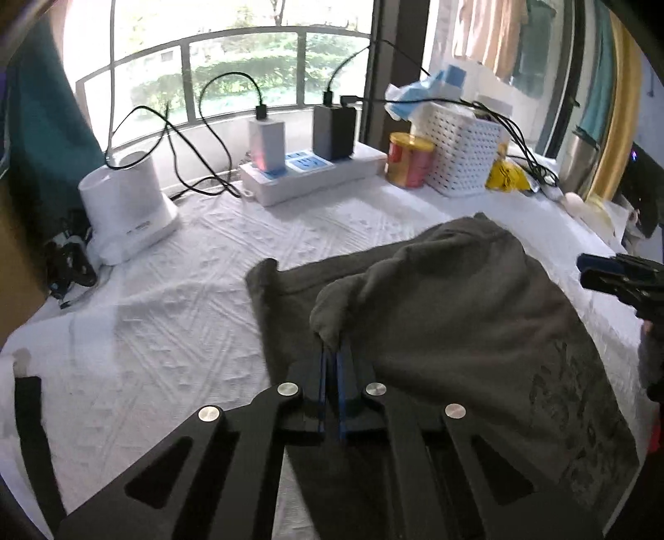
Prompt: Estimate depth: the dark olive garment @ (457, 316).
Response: Approx. 15.9 cm

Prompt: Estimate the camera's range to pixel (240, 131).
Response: Approx. 135.0 cm

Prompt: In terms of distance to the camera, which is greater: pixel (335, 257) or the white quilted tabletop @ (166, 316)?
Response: Pixel (335, 257)

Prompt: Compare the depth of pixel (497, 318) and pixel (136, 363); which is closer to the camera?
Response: Pixel (136, 363)

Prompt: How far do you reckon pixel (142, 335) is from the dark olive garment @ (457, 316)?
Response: Approx. 22.2 cm

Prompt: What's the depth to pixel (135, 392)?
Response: Approx. 11.6 cm

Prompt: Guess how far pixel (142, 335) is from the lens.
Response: Approx. 14.4 cm

